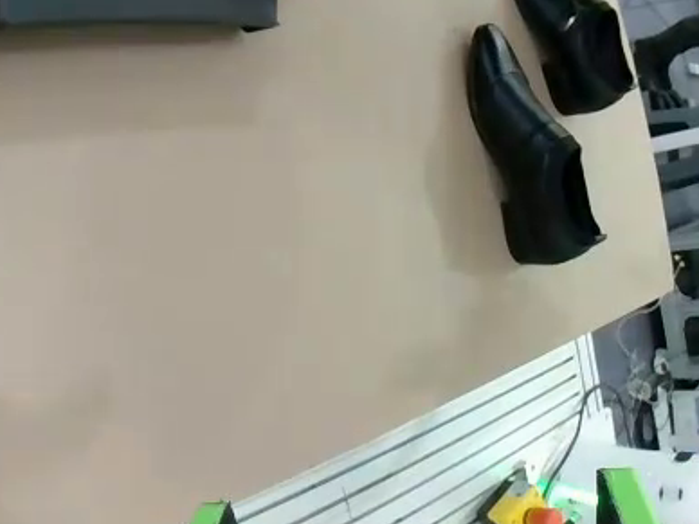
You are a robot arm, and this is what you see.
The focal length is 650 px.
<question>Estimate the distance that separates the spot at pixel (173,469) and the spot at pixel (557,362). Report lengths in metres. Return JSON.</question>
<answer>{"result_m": 0.681}</answer>
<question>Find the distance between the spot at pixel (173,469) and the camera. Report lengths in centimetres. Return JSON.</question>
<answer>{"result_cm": 46.3}</answer>
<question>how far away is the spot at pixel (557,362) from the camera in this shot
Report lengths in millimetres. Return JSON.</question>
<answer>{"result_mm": 970}</answer>
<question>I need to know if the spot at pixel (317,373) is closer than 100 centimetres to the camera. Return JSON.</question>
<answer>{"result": true}</answer>
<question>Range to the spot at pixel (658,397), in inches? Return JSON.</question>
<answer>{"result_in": 104.5}</answer>
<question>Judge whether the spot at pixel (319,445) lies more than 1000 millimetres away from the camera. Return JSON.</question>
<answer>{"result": false}</answer>
